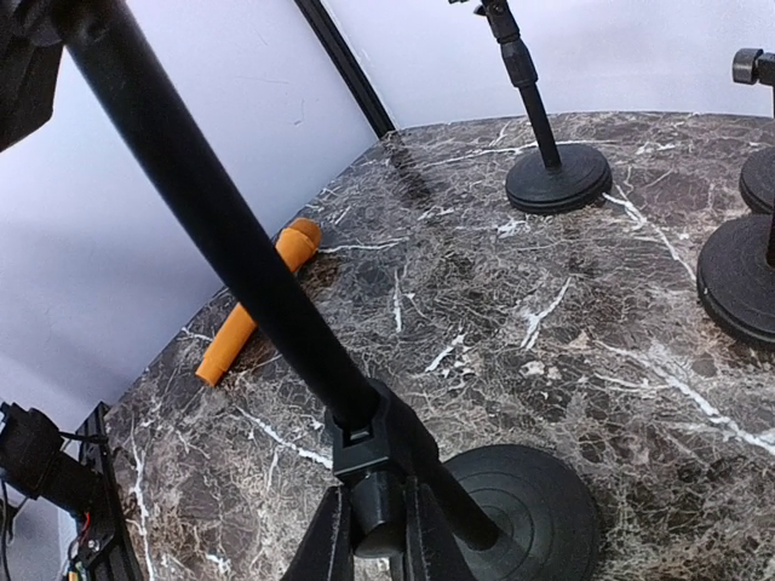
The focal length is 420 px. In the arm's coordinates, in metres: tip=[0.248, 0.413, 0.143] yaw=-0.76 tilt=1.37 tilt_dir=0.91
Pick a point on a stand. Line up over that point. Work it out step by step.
Stand: at (236, 260)
Where the gripper would land: (377, 501)
Offset right in the picture: about 0.006 m (as if seen from straight overhead; perspective puts the point's pixel left of the landing spot)
Offset up in the picture: about 0.015 m
Picture right, in the arm's axes = (cos(yaw), sin(yaw)) = (cos(-0.76), sin(-0.76)) = (0.725, -0.689)
Picture up, in the arm's axes = (-sin(yaw), cos(yaw)) = (0.689, 0.725)
Move = offset right * picture right + offset up * picture up = 0.006 * (0.725, -0.689) + 0.015 * (0.689, 0.725) = (0.015, 0.007) m
Goal = tip + move = (0.248, 0.413) + (0.015, 0.007) = (0.263, 0.420) m
Length of the move = sqrt(0.015^2 + 0.007^2) = 0.017 m
Already lined up (within 0.02 m)? 0.017 < 0.02, so yes
